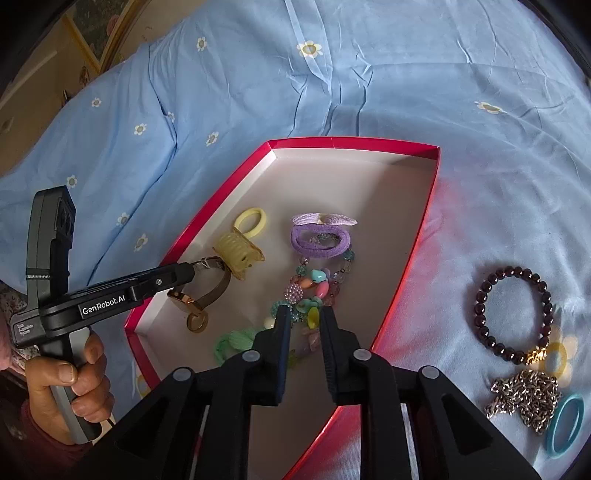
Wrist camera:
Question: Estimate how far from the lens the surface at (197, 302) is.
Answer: About 16.8 centimetres.

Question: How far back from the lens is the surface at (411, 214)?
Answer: About 15.7 centimetres.

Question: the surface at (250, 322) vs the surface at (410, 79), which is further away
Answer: The surface at (410, 79).

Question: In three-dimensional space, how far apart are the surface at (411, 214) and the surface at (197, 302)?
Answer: About 18.2 centimetres.

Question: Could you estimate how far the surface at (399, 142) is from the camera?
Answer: About 17.6 centimetres.

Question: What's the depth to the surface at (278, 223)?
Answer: About 21.0 centimetres.

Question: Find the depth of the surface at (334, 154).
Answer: About 22.9 centimetres.

